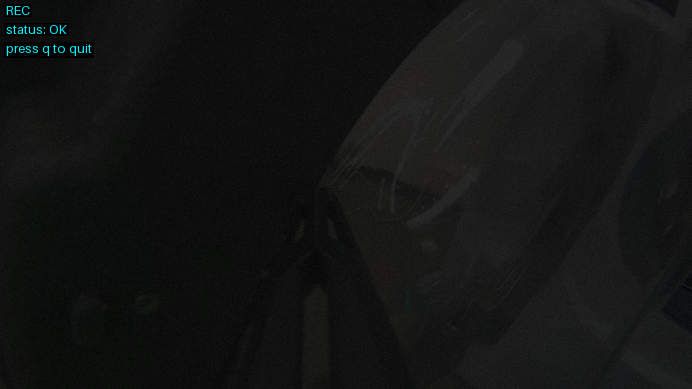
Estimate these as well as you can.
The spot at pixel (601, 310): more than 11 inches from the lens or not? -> Yes.
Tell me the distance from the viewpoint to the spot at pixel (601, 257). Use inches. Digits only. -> 16.7
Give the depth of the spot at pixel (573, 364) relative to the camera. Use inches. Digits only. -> 19.0
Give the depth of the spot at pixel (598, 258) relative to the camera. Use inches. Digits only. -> 16.8
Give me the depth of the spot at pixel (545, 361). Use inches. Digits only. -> 19.9
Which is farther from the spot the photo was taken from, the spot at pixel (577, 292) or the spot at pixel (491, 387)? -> spot at pixel (491, 387)
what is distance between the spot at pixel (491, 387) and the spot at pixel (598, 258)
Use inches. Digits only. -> 12.0
